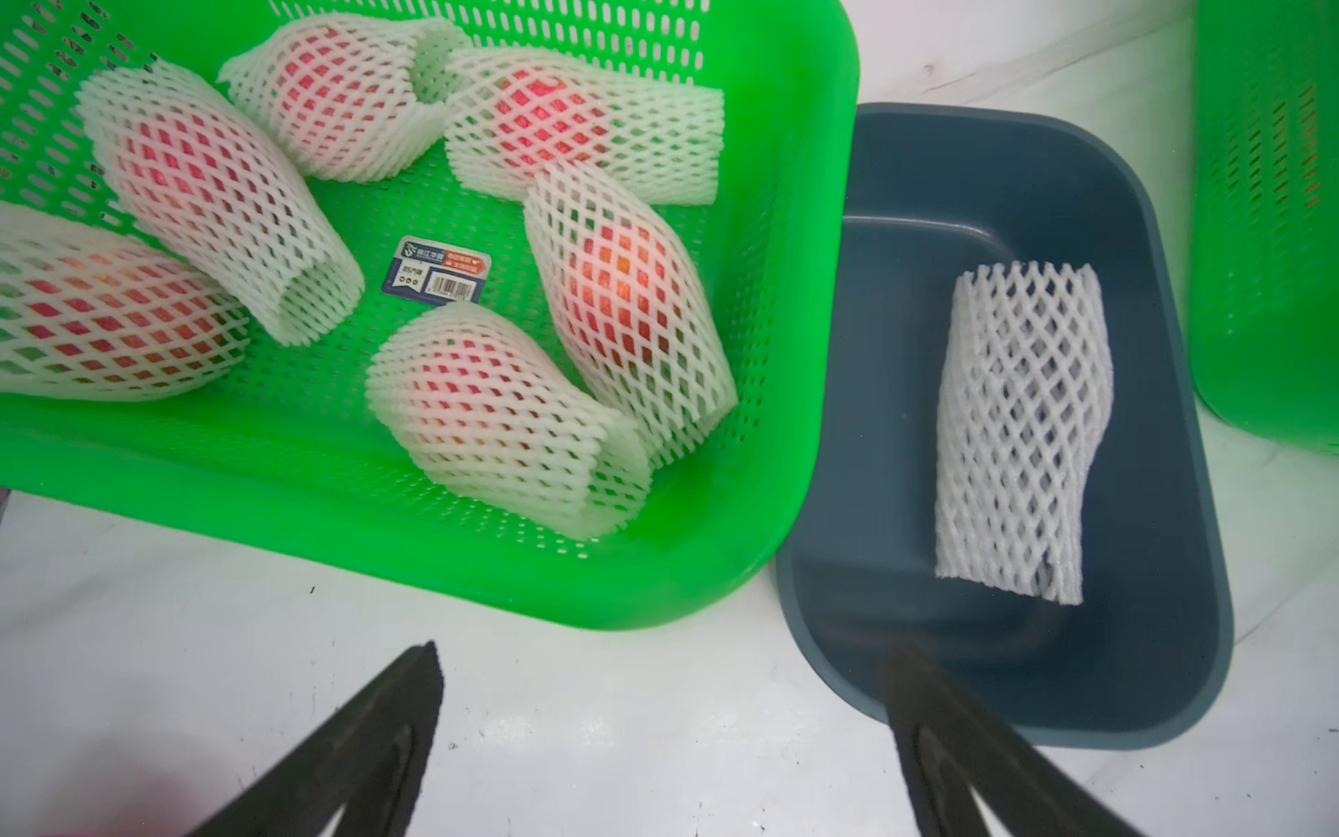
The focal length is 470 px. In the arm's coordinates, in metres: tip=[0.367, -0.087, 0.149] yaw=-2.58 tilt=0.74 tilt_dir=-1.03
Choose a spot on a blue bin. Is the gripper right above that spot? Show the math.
Blue bin: pixel (906, 181)
Where the gripper would land: (662, 635)
Offset right in the image ≈ 0.129 m
Offset up in the image ≈ 0.195 m
Image right, in the arm's axes = (cos(yaw), sin(yaw)) = (cos(-2.58), sin(-2.58)) = (-0.846, -0.533)
Image up, in the arm's axes = (-sin(yaw), cos(yaw)) = (0.533, -0.846)
Move = offset right · image right + offset up · image up = 0.129 · (-0.846, -0.533) + 0.195 · (0.533, -0.846) = (-0.005, -0.234) m
Target = tip + move = (0.367, -0.087) + (-0.005, -0.234) = (0.362, -0.321) m
Distance to move = √((-0.005)² + (-0.234)²) = 0.234 m
Lined up (within 0.02 m)? 0.234 ≥ 0.02, so no
